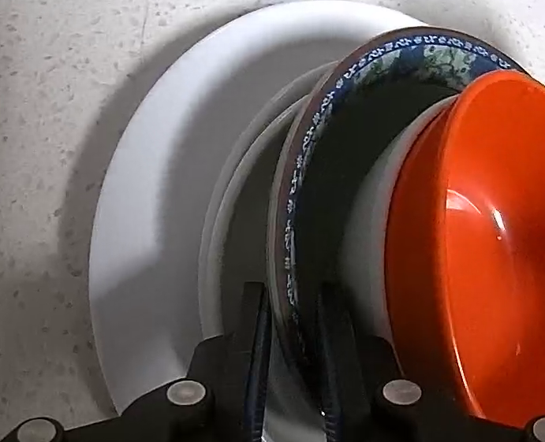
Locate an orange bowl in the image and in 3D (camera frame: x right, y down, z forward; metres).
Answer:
[511,244], at (0.089, 0.010, 0.167)

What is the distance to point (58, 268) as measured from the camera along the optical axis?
14.7cm

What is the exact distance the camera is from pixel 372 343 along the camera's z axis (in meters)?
0.10

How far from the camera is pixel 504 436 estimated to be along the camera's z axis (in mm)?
70

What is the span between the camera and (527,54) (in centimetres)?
29.0

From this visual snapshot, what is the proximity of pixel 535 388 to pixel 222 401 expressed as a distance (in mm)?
122

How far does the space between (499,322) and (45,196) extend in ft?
0.54

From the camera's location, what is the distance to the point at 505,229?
0.17 m

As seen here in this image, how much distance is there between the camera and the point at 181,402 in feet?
0.26

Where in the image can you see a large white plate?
(166, 183)

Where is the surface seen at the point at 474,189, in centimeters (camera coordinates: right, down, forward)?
(7.1, -1.1, 16.2)

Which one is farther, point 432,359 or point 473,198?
point 473,198

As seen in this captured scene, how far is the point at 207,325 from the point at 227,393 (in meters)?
0.07

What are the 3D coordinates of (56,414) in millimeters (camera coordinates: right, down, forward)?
(-69, 63, 137)

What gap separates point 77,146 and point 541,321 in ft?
0.58

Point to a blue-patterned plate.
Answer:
(386, 68)

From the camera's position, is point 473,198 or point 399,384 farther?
point 473,198

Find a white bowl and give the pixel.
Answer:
(375,206)

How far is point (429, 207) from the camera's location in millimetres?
102

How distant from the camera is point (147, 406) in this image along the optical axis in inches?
3.01
